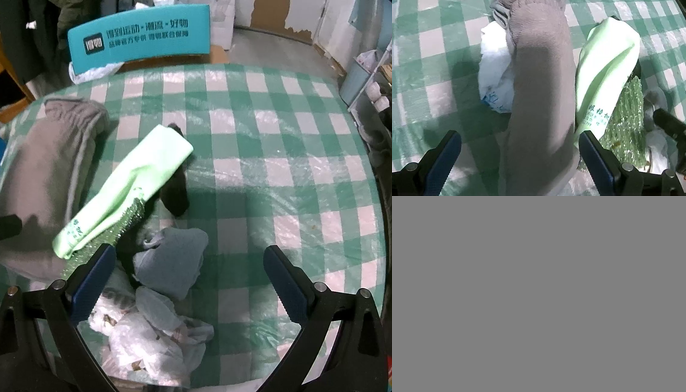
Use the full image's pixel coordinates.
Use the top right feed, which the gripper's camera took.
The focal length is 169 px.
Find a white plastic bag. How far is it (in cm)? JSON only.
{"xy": [494, 71], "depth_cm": 15.3}
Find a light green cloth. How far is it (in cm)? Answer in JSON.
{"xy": [605, 77], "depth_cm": 16.9}
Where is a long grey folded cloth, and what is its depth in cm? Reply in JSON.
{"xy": [540, 77], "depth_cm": 11.1}
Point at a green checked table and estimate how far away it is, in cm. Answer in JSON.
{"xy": [432, 66], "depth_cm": 17.2}
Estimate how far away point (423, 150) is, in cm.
14.7
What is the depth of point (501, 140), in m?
0.172
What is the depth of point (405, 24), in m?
0.171
